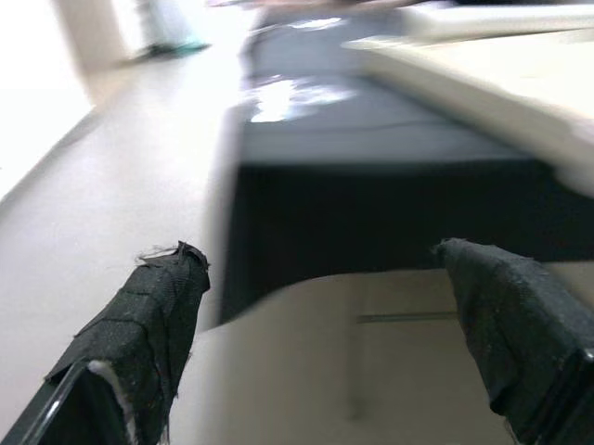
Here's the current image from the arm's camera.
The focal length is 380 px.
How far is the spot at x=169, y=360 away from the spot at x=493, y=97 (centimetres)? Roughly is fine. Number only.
34
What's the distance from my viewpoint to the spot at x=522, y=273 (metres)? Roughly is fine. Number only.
0.07
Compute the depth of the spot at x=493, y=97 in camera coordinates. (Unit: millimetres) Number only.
327
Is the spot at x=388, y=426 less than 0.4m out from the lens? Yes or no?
No
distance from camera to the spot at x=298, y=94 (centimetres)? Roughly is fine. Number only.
46
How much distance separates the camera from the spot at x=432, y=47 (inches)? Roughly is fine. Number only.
18
